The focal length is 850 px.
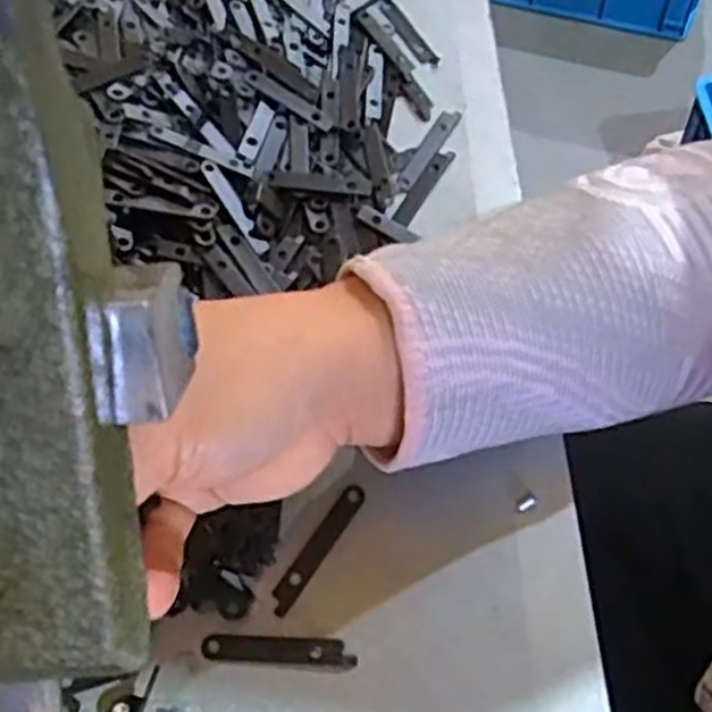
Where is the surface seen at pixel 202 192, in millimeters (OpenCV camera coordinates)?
(-67, -72, 373)

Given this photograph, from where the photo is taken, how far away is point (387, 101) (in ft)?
1.35

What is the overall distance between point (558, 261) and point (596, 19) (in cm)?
140.9

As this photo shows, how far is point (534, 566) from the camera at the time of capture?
12.32 inches

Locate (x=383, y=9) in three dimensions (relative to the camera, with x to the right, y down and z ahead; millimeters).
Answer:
(15, -185, 446)

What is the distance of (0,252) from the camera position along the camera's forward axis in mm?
114

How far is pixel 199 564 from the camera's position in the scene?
12.39 inches

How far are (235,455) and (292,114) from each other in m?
0.21

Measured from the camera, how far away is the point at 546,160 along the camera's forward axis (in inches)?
55.39

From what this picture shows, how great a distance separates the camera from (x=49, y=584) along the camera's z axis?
0.457 ft

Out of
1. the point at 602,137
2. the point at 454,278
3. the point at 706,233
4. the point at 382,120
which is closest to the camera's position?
the point at 454,278

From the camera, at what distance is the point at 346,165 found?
0.39m

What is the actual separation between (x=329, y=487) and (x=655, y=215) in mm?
158

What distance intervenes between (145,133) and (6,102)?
289 millimetres

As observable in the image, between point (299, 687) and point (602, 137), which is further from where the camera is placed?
point (602, 137)

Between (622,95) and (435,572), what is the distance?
134.2 centimetres

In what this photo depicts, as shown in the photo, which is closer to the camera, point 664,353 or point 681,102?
point 664,353

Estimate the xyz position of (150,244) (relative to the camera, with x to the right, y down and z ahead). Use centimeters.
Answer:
(-8.8, -4.8, 36.7)

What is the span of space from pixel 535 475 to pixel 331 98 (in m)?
0.20

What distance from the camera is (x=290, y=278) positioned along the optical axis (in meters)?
0.37

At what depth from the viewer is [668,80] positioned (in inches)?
57.65

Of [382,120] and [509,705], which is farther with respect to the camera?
[382,120]

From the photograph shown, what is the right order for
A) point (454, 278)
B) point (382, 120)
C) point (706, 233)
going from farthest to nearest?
point (382, 120) → point (706, 233) → point (454, 278)
